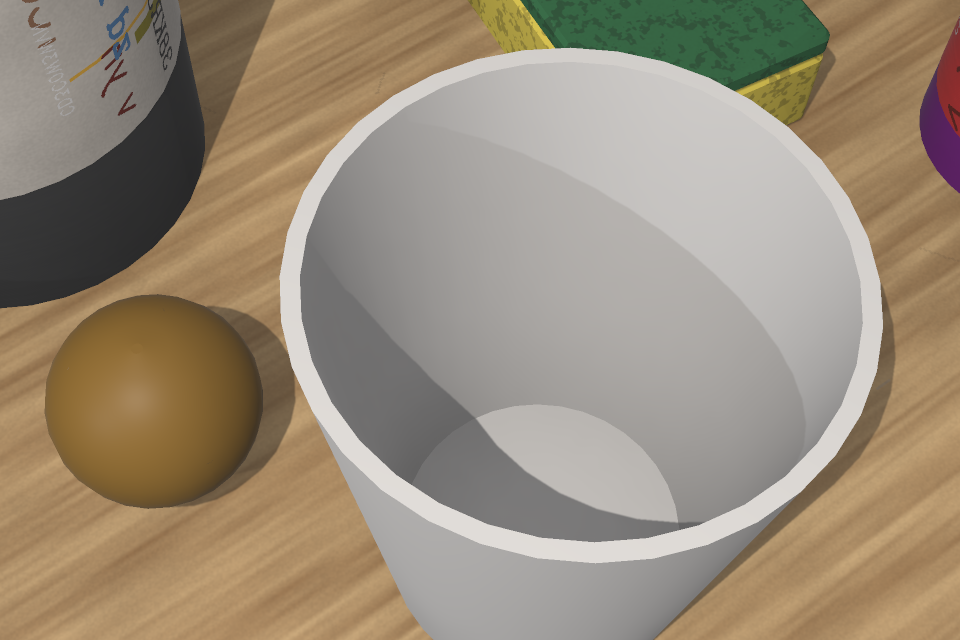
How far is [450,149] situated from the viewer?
0.821ft

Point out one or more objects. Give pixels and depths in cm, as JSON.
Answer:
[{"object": "ball", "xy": [153, 401], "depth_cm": 27.5}]

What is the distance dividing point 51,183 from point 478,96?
0.104m

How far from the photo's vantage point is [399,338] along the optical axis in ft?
0.901

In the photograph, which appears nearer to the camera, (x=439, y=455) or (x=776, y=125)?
(x=776, y=125)

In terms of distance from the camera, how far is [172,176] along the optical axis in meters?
0.333

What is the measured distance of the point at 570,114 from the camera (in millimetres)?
251

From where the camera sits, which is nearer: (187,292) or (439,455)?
(439,455)

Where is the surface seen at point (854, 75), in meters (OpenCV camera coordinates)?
(0.094, -0.062, 0.372)

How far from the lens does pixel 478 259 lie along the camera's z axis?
276 mm

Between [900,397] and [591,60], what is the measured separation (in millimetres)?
127

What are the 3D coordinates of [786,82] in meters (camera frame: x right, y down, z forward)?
(0.071, -0.055, 0.344)

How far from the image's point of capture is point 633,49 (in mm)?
334

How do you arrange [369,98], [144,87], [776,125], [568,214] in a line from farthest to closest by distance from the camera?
1. [369,98]
2. [144,87]
3. [568,214]
4. [776,125]

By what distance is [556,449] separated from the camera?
0.313 m

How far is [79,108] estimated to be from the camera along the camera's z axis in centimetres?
28.9

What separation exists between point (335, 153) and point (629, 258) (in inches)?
2.72
